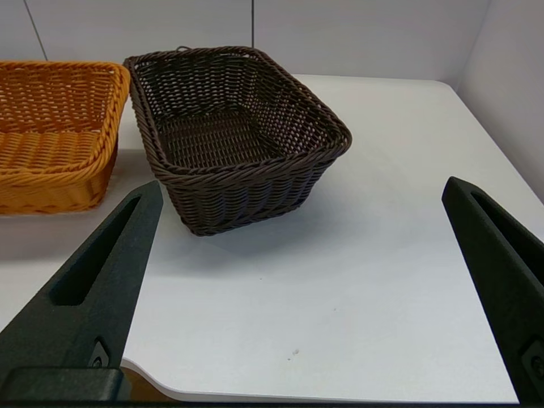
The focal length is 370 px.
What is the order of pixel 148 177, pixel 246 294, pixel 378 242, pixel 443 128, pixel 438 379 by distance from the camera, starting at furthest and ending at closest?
pixel 443 128
pixel 148 177
pixel 378 242
pixel 246 294
pixel 438 379

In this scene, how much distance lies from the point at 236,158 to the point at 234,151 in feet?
0.065

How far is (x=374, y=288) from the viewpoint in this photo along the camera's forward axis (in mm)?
331

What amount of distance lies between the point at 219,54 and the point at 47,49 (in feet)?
1.363

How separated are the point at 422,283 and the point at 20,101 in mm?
542

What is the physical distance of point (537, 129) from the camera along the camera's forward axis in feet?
1.734

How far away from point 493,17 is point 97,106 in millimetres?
670

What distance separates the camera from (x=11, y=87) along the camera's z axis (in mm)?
474

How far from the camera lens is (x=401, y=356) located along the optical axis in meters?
0.281

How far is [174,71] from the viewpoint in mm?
527

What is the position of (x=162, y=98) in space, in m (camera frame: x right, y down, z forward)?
(-0.161, -0.155, 0.537)

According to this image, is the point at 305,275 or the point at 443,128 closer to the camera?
the point at 305,275

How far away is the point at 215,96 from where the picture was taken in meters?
0.570

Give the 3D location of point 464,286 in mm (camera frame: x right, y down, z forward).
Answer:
(177, 76, 335)

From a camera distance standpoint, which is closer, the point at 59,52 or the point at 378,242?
the point at 378,242

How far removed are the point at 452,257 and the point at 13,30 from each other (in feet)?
2.771

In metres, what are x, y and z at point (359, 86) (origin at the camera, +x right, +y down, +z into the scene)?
(0.168, -0.226, 0.704)

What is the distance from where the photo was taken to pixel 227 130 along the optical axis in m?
0.543

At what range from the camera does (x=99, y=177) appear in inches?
14.80

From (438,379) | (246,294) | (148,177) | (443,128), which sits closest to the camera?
(438,379)

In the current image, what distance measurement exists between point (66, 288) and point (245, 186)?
9.97 inches

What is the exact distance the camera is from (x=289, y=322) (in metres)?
0.301

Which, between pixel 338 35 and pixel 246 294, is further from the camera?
pixel 338 35
